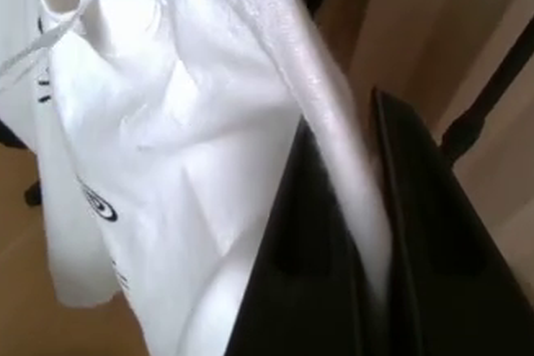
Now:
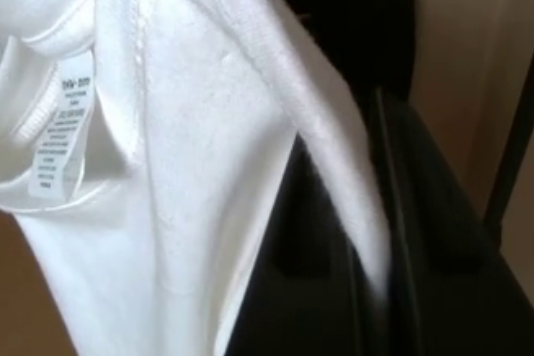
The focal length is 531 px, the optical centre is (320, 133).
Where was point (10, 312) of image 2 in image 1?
out of view
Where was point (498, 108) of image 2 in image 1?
out of view
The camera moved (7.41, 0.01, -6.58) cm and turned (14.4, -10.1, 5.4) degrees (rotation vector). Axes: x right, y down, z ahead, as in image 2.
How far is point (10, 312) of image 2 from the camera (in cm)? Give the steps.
In image 1: out of view, so can't triangulate
Depth by eye ≈ 141.4 cm
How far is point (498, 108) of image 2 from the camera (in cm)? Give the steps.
In image 1: out of view, so can't triangulate
Depth by eye ≈ 89.8 cm
